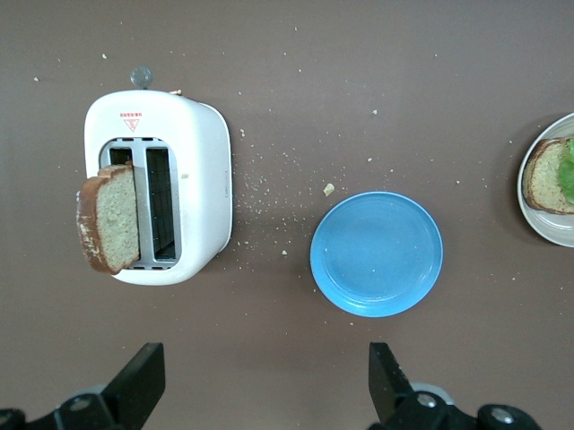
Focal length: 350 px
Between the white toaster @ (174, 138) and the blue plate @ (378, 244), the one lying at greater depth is the blue plate.
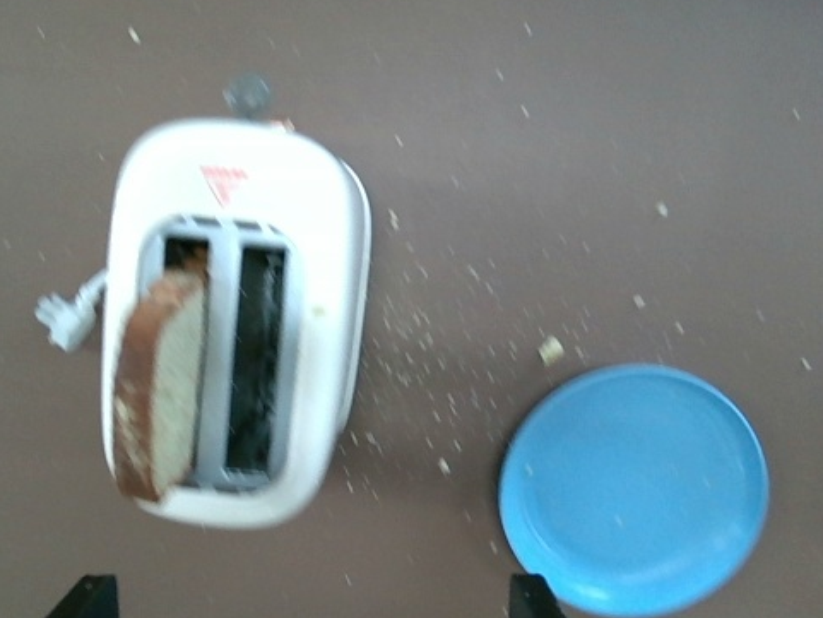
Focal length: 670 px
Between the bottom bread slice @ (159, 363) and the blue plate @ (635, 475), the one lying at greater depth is the blue plate.
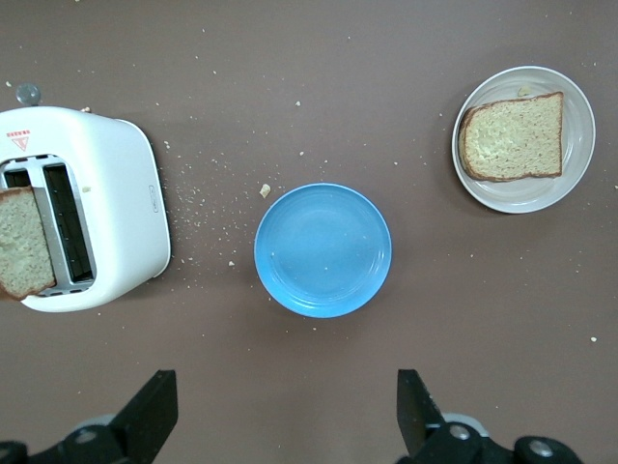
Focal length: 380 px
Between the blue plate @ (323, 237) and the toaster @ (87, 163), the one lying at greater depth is the blue plate.
